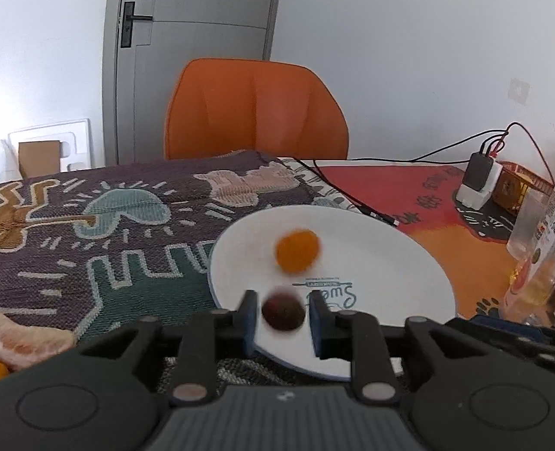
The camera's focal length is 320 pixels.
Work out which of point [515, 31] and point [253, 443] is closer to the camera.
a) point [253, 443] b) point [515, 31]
a) point [253, 443]
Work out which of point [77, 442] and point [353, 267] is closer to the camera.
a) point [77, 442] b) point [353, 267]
a) point [77, 442]
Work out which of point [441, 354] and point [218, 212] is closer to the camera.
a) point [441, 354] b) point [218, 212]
a) point [441, 354]
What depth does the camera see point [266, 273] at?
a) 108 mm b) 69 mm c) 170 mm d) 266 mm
d) 266 mm
